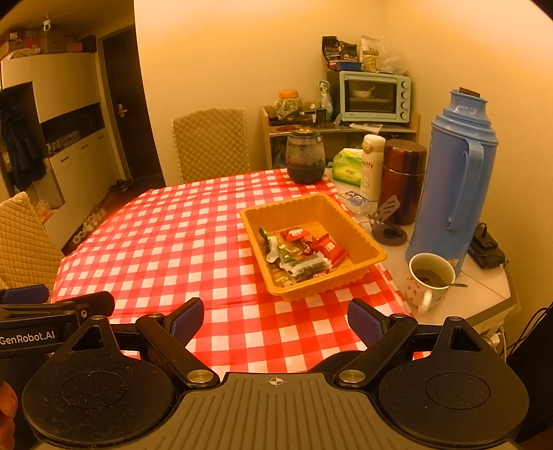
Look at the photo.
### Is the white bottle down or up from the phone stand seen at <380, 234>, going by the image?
Up.

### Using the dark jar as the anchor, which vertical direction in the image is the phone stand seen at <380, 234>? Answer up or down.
Down.

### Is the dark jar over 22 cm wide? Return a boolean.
False

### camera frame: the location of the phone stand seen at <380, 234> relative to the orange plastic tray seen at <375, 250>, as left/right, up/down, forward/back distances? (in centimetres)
Right: 6.6 cm, up: 3.1 cm and forward: 13.0 cm.

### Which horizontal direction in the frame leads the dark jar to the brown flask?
Right.

